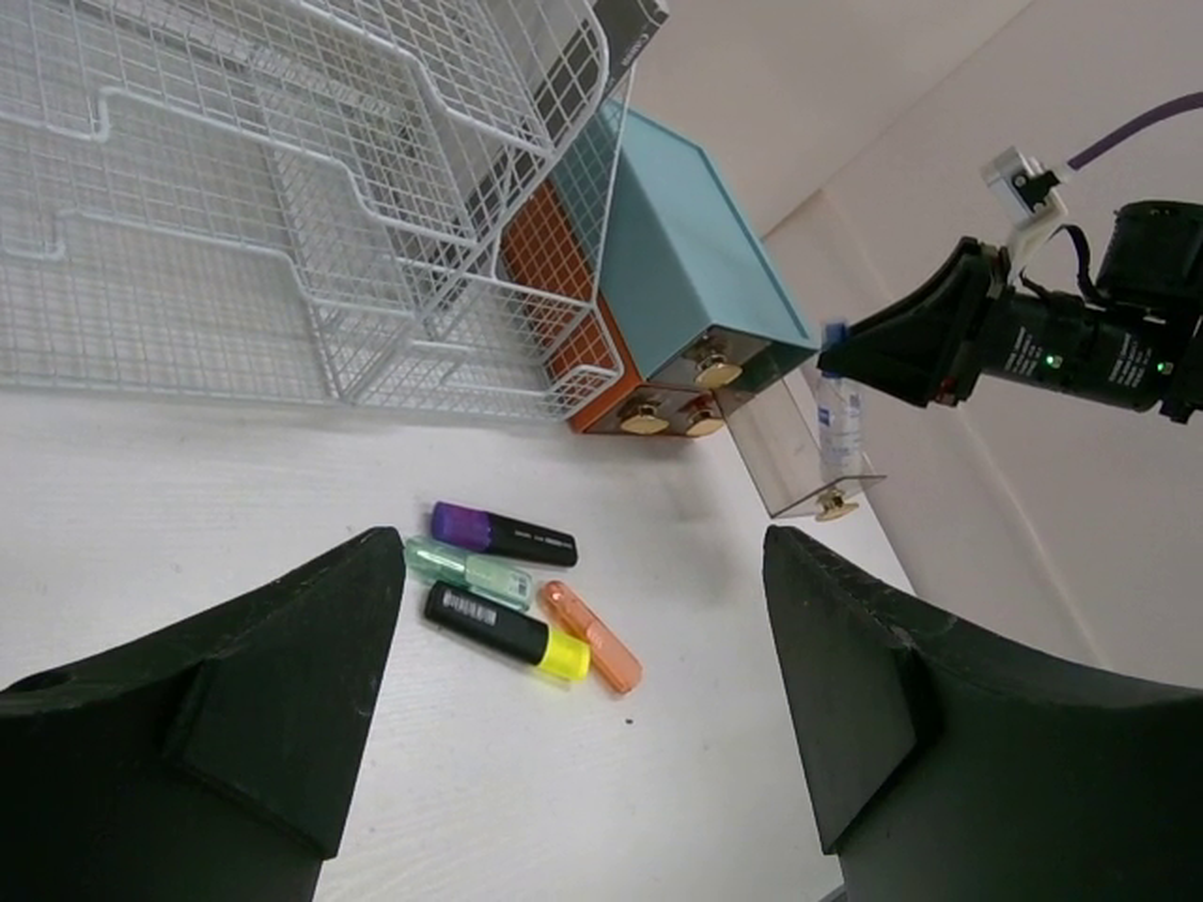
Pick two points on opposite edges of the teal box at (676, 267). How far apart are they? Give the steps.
True size ≈ 20.0 cm
Edges: (616, 168), (752, 393)
Size in the image = √((752 − 616)² + (393 − 168)²) = 263 px
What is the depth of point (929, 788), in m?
0.07
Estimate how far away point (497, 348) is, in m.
0.57
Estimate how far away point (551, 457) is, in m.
0.54
